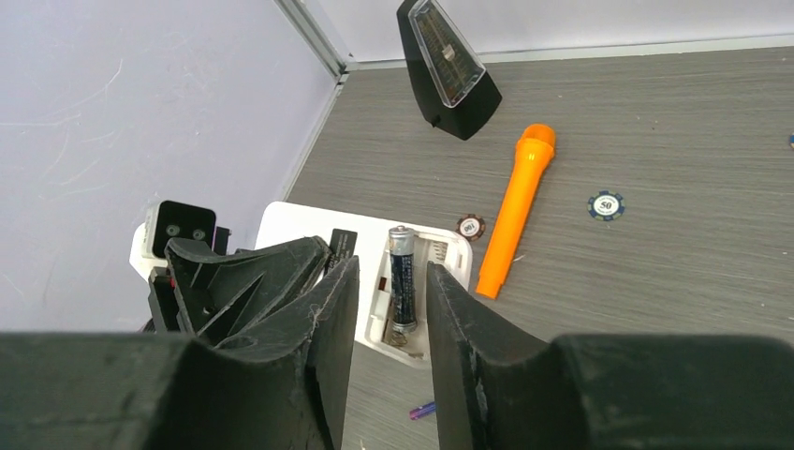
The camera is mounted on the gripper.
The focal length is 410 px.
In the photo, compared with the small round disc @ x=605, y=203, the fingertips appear lower.
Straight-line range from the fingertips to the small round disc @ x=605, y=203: 42 centimeters.
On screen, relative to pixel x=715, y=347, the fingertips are higher.
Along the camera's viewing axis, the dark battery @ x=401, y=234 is 16 centimeters out.
